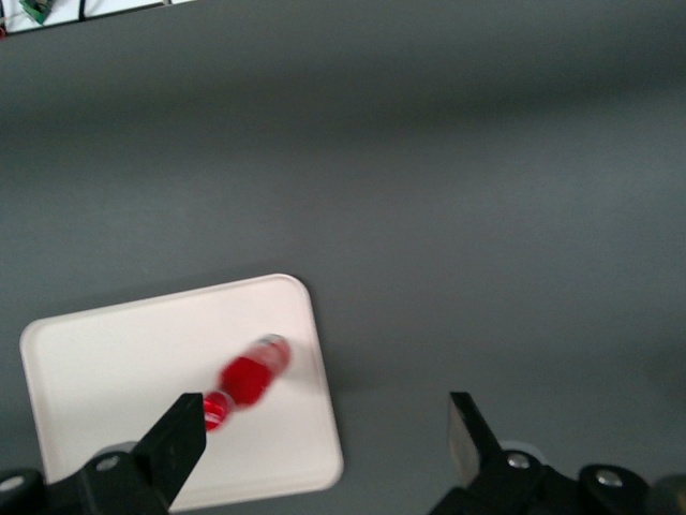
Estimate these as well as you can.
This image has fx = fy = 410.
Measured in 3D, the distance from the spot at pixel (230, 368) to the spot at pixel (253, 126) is 0.29 m.
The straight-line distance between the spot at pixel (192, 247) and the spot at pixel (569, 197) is 0.45 m.
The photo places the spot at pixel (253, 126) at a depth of 0.50 m.
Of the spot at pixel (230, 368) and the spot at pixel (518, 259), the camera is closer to the spot at pixel (230, 368).
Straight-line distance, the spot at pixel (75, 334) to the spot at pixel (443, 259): 0.47 m.
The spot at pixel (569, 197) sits 0.47 m from the camera.
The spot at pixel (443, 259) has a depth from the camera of 0.49 m.
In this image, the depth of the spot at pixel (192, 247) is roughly 0.51 m.
